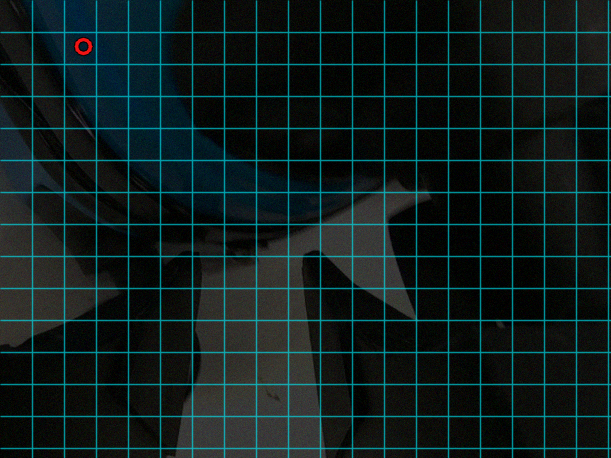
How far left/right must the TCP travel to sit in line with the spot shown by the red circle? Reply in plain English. 3.3 cm to the left to line up with the spot shown by the red circle.
